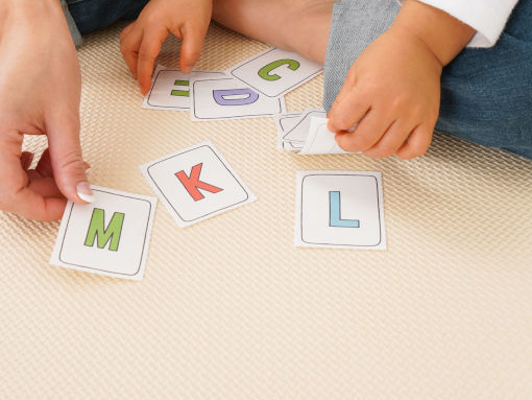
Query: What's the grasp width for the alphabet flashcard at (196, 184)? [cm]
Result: Maybe 6.6 centimeters.
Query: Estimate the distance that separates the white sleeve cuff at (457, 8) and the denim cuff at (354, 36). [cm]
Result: That's roughly 9.0 centimeters.
